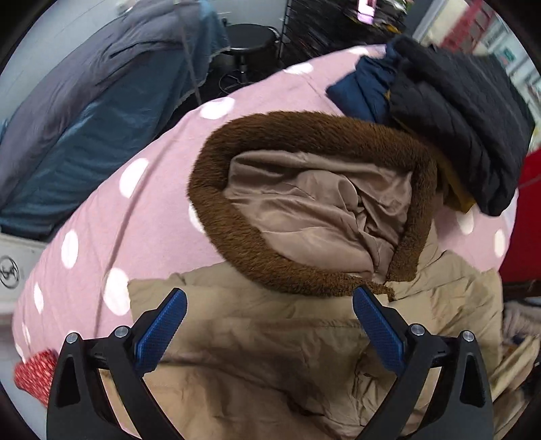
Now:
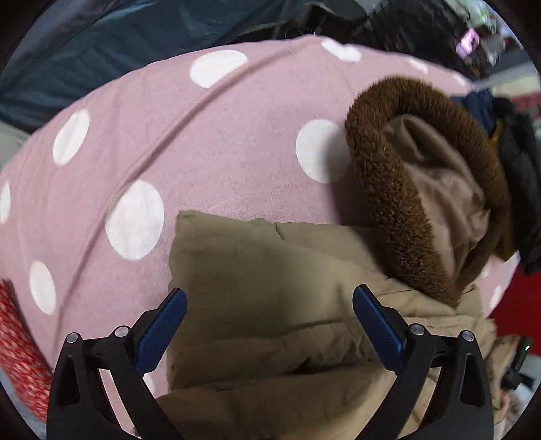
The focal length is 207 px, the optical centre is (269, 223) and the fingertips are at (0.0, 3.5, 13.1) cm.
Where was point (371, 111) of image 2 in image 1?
[197, 178]
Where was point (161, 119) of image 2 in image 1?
[112, 227]
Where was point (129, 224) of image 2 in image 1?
[114, 294]
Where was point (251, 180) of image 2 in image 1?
[168, 249]
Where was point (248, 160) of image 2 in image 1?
[163, 237]
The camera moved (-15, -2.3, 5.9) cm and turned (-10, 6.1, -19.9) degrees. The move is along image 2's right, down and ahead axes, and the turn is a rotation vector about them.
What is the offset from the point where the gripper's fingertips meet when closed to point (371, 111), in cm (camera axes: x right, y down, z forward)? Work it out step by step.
Same point in image 1: (197, 178)
Lens distortion: too large to triangulate
Depth by eye ≈ 13.6 cm
Right of the camera ≈ 8.3 cm
Down from the camera ≈ -9.2 cm
From the fingertips = (right, down, depth) − fingertips = (8.3, -9.2, 13.6) − (0.0, 3.5, 13.1) = (8.3, -12.7, 0.5) cm
Between the fingers? no
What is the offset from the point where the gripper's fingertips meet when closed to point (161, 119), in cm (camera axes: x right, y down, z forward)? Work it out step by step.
Same point in image 1: (112, 227)
Lens distortion: too large to triangulate
Depth by eye ≈ 16.9 cm
Right of the camera ≈ -11.0 cm
Down from the camera ≈ -10.5 cm
From the fingertips = (right, down, depth) − fingertips = (-11.0, -10.5, 16.9) − (0.0, 3.5, 13.1) = (-11.0, -14.0, 3.8) cm
Between the fingers? no
